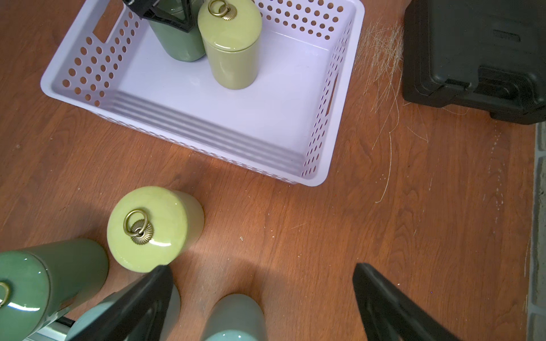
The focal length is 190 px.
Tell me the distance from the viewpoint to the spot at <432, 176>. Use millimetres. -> 310 millimeters
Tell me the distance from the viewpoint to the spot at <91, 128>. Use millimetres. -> 284 millimeters
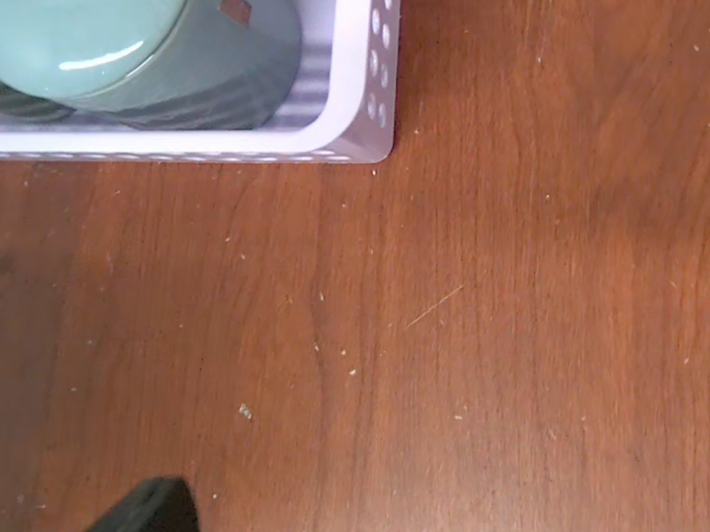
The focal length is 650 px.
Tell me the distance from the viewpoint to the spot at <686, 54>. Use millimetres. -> 223 millimeters
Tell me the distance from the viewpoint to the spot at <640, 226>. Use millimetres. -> 230 millimeters
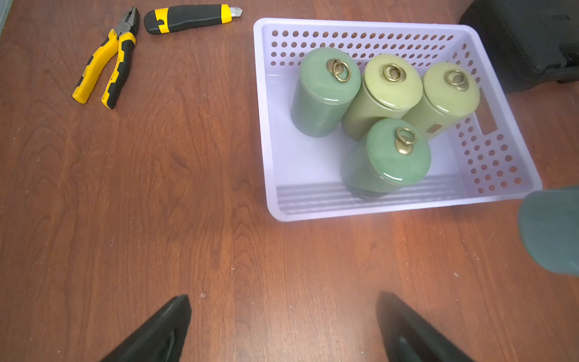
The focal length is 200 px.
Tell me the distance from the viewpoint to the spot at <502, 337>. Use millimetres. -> 277 millimeters
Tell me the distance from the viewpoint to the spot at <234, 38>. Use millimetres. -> 358 millimeters
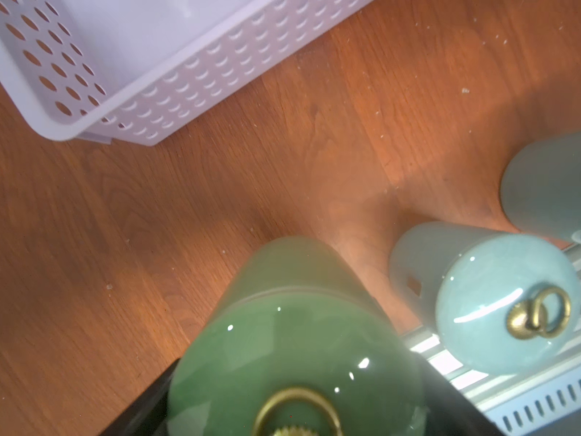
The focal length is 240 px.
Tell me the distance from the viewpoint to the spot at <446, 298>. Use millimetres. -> 132 millimeters
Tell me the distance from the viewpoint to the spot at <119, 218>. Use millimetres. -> 223 millimeters
